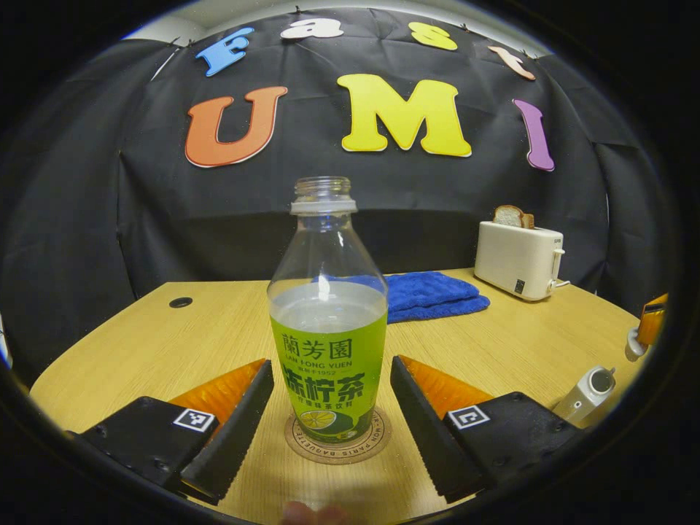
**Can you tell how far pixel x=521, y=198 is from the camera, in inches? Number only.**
21.5

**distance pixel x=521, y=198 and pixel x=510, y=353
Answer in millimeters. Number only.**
582

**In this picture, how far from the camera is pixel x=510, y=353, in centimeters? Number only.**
21.6

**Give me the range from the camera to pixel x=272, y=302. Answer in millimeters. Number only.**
100

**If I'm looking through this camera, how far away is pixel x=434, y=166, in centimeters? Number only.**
48.8

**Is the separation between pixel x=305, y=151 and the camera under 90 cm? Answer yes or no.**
Yes.

